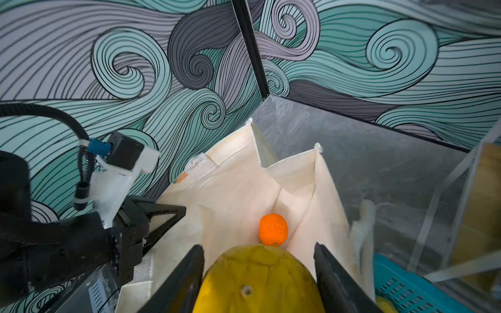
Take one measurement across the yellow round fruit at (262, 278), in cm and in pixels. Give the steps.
Physical span ≈ 5.3 cm
Edges: (204, 278), (313, 278)
Span in pixels = 313 - 204 = 109 px
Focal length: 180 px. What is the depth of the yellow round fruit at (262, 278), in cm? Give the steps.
Distance = focal length · physical span / span in pixels = 180 · 5.3 / 109 = 8.8 cm
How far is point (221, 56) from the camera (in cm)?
60.4
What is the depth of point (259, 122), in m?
0.69
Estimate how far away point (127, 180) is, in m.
0.19
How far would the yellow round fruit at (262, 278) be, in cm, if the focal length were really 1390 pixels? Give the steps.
Distance = focal length · physical span / span in pixels = 1390 · 5.3 / 109 = 67.6 cm
